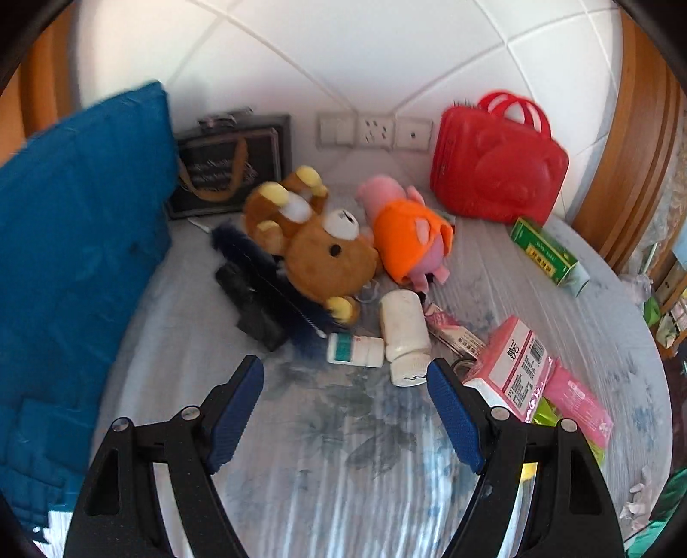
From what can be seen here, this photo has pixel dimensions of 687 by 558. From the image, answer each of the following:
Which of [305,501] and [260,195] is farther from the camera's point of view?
[260,195]

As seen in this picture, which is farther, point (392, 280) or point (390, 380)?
point (392, 280)

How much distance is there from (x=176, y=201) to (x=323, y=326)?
0.419 m

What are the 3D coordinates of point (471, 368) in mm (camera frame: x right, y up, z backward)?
(138, -84, -250)

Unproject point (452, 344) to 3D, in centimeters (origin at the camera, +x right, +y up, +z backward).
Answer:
(13.4, -6.7, -29.8)

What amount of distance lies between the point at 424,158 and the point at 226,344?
21.86 inches

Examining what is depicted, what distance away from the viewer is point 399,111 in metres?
0.458

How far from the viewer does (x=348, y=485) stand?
199 millimetres

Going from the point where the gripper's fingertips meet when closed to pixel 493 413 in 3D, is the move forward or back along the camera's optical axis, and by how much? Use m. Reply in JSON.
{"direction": "back", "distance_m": 0.058}

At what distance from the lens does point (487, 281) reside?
386mm

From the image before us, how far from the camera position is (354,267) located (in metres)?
0.293

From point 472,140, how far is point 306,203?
32.6cm

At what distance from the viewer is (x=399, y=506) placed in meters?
0.182

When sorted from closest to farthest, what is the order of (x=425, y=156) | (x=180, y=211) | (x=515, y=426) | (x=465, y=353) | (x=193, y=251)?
1. (x=515, y=426)
2. (x=465, y=353)
3. (x=193, y=251)
4. (x=180, y=211)
5. (x=425, y=156)

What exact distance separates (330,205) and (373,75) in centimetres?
29.9

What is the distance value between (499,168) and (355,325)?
0.395 metres

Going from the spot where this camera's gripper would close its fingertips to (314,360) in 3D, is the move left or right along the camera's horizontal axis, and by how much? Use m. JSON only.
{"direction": "left", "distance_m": 0.032}

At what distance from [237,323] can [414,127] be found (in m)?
0.518

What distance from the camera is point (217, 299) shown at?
0.342 metres

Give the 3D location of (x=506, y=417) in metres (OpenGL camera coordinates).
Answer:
(0.055, -0.043, -0.069)

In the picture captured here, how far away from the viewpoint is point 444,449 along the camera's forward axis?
22.1 cm

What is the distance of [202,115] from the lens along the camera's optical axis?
0.410 m

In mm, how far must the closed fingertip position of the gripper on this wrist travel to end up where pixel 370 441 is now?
155

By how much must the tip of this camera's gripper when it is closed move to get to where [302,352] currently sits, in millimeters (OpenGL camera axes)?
(-46, -38, -166)

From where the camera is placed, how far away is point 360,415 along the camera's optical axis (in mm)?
249

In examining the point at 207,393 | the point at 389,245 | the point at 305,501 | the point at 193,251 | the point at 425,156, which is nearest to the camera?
the point at 305,501

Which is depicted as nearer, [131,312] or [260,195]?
[260,195]
